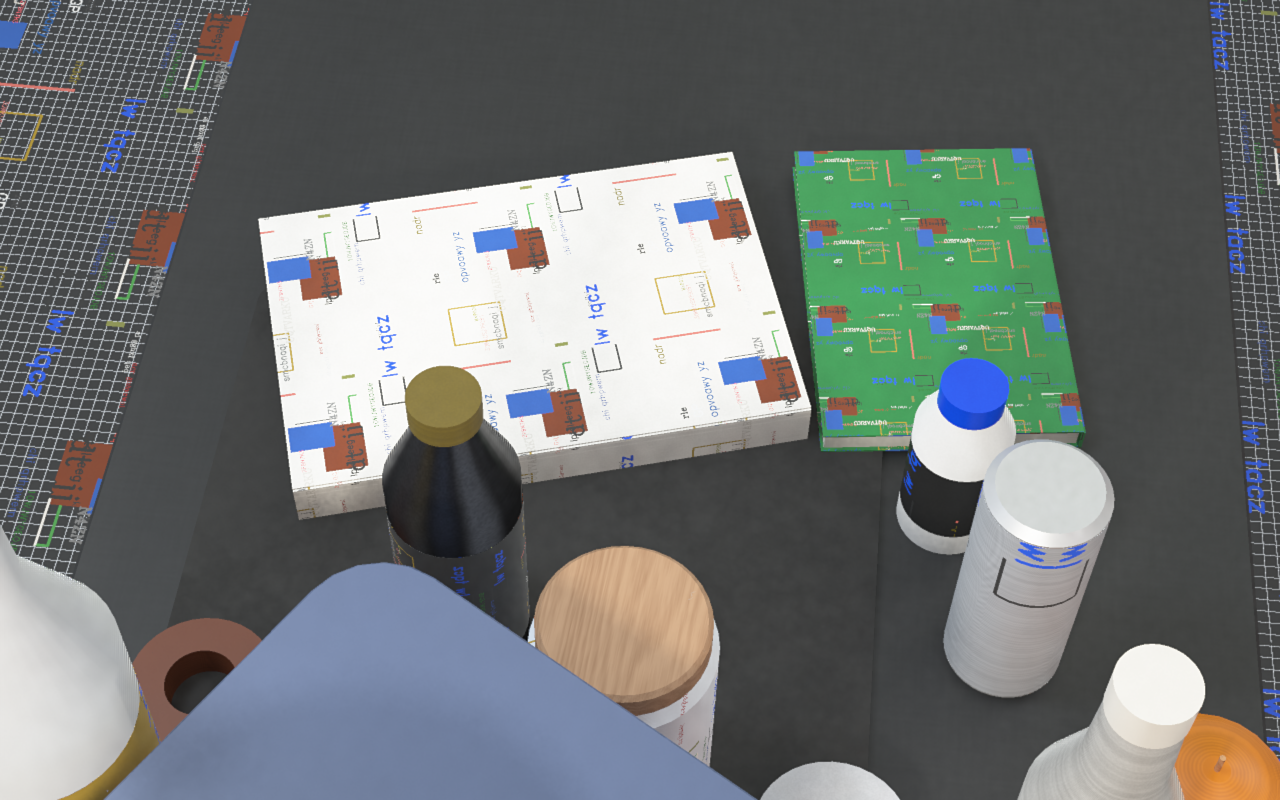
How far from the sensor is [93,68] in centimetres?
241.2

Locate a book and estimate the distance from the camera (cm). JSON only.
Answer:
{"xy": [543, 319], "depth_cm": 103.3}

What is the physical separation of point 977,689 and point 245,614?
33.5cm

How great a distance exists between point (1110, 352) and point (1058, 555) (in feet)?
0.804

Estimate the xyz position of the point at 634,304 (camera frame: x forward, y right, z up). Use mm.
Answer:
(1039, -3, 47)

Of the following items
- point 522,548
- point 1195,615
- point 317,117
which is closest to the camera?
point 522,548

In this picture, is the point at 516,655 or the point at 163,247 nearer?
the point at 516,655

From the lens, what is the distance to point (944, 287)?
1.063 meters

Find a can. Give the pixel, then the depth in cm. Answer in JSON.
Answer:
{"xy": [1026, 566], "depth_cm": 85.2}

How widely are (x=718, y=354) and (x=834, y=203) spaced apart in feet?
0.416

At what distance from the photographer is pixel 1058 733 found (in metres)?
0.933

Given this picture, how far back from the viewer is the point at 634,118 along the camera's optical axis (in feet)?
3.780

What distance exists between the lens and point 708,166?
109.4 cm

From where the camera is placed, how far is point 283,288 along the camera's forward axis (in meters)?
1.042

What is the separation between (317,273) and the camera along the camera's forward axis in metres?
1.048

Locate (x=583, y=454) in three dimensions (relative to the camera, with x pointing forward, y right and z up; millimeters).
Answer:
(995, -27, -26)

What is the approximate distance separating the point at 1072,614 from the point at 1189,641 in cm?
9.6

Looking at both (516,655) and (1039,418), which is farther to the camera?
(1039,418)

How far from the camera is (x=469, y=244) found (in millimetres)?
1061
